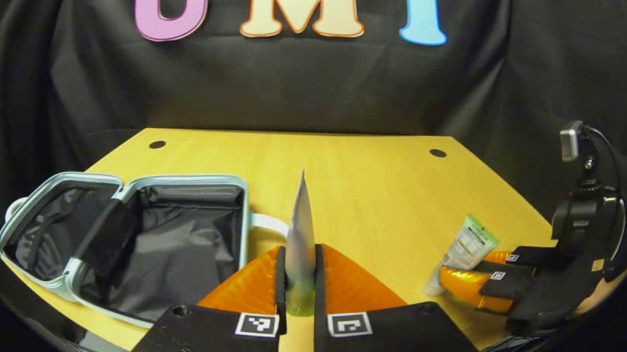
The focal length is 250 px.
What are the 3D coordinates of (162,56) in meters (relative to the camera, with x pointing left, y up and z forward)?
(0.457, 0.392, 0.562)

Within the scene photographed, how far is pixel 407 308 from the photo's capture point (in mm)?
73

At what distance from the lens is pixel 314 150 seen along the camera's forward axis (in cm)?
65.9

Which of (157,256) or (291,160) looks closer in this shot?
(157,256)

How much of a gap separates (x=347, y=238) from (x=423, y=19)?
0.694 metres

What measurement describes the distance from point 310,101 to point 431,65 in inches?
15.64

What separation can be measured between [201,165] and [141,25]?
54.3cm

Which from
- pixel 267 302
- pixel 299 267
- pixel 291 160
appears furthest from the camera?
pixel 291 160

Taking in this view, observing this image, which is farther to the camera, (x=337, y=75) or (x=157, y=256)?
(x=337, y=75)

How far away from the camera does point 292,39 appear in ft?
1.850

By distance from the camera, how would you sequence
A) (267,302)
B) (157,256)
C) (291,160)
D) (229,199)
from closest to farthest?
1. (267,302)
2. (157,256)
3. (229,199)
4. (291,160)

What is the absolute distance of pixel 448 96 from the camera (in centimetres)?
68.6

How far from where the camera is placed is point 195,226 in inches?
14.22

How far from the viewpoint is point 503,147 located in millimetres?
735

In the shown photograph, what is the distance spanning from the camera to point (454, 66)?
0.618m

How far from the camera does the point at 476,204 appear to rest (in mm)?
465

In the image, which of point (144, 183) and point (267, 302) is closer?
point (267, 302)

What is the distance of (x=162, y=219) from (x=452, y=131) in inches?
35.24

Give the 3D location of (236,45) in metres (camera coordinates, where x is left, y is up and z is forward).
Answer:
(0.212, 0.398, 0.565)

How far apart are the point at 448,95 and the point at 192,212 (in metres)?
0.801

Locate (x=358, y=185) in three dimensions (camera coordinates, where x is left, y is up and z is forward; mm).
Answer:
(-95, -25, 525)

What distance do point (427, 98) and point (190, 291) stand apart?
2.643 feet

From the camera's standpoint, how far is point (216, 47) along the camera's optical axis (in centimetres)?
56.4
